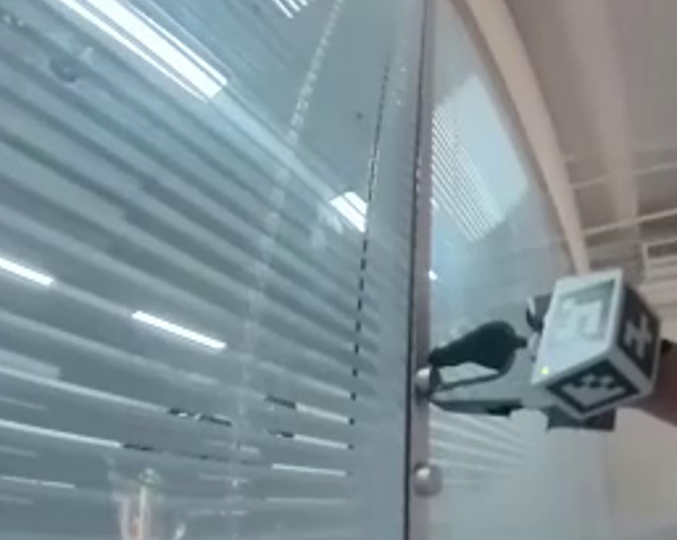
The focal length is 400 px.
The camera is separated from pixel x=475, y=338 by 34.2 centimeters.
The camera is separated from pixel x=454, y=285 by 50.4 centimeters.
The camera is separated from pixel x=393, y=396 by 32.9 centimeters.
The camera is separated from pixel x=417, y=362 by 35.2 centimeters.
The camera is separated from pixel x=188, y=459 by 18.9 centimeters.
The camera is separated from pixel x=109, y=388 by 17.4 centimeters.
